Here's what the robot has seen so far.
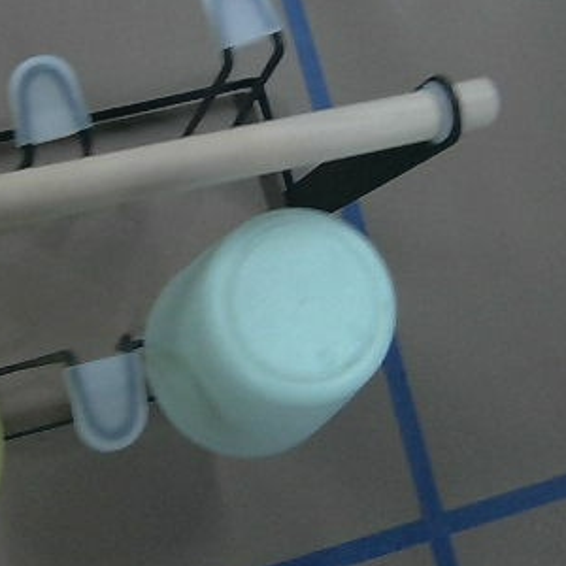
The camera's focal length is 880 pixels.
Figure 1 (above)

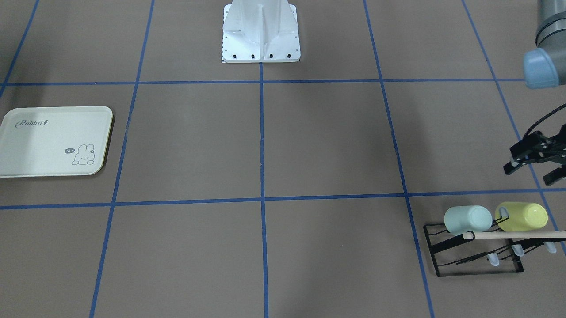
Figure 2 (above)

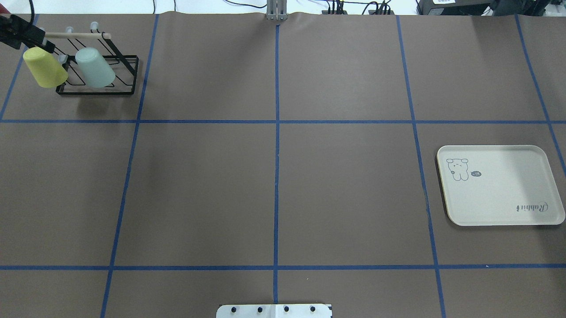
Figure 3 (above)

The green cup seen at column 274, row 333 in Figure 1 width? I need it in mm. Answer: 59
